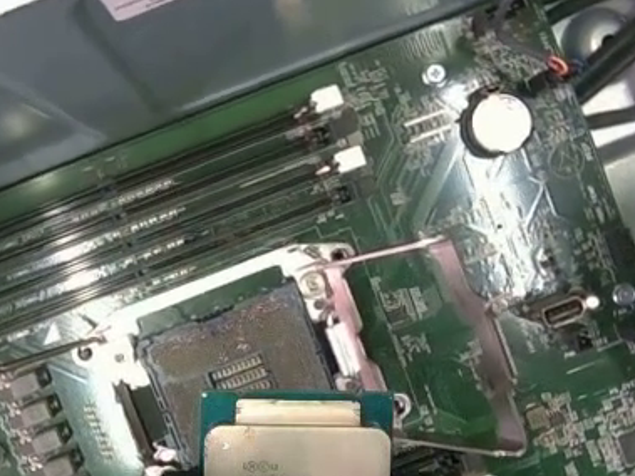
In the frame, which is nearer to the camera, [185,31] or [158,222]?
[185,31]

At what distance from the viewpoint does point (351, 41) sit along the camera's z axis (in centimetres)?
22.6

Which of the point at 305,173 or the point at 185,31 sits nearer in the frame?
the point at 185,31

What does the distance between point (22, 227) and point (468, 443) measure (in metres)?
0.173

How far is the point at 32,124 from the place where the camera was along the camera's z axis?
6.84 inches

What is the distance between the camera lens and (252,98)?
0.228 meters

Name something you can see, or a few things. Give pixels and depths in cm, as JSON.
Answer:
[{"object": "motherboard", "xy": [593, 411], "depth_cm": 24.4}, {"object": "open socket", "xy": [233, 357], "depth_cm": 22.8}]

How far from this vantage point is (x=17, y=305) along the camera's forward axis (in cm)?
22.4

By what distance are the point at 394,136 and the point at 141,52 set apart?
10.9cm

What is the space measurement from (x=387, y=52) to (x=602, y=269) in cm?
10.7

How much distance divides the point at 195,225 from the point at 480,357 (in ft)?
0.363

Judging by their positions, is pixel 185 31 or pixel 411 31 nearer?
pixel 185 31

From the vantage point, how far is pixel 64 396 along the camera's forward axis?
0.226m

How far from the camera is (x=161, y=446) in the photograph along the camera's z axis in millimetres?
227

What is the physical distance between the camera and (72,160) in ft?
0.740

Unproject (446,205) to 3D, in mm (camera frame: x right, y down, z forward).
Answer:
(45, -11, 237)

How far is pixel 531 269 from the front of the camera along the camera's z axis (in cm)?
24.0

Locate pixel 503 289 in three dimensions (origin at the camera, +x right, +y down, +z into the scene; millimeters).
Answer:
(65, 18, 240)
